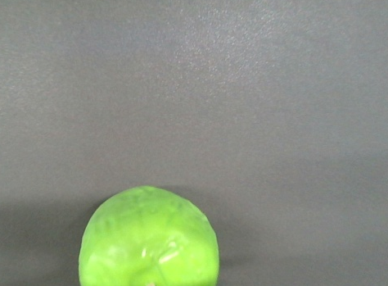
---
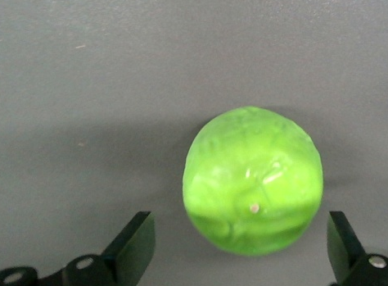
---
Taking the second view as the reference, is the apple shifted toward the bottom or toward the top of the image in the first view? toward the bottom
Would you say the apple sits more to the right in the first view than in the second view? no
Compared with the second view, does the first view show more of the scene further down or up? up
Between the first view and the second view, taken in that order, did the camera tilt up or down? down
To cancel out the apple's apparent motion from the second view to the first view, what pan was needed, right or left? left
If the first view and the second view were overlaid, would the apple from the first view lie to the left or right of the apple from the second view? left
